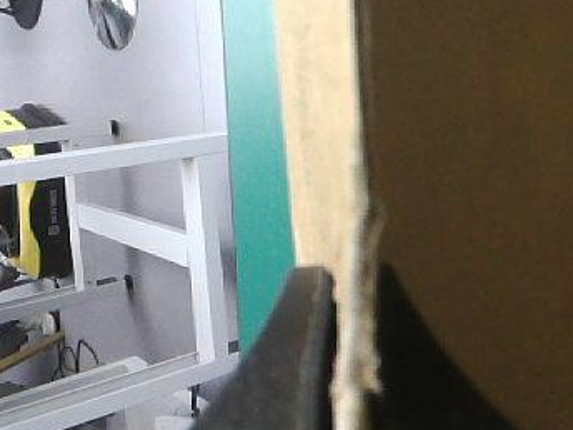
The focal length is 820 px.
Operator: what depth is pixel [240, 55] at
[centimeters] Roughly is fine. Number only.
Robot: 58
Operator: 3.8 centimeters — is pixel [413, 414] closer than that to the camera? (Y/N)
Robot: N
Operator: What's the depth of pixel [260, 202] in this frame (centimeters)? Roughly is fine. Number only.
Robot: 60
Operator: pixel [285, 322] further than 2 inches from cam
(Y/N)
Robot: Y
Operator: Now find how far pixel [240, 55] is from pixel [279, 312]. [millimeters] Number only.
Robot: 494
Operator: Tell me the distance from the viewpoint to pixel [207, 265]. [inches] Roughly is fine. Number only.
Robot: 120
